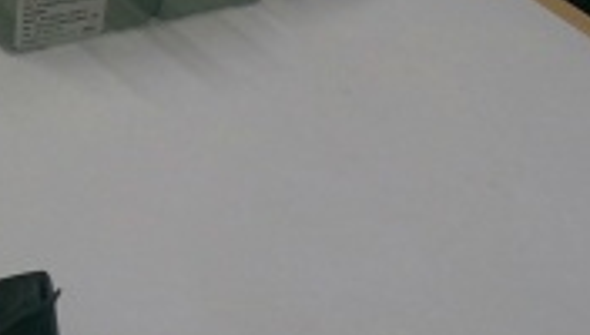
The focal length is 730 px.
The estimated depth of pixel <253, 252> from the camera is 21.8 centimetres.
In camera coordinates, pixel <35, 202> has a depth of 20.7 centimetres.
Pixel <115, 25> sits 28.1 centimetres from the camera.
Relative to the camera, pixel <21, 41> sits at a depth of 25.3 centimetres.
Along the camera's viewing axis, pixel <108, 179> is 22.4 centimetres out.
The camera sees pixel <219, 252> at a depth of 21.4 centimetres.
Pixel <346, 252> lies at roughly 23.1 centimetres from the camera.
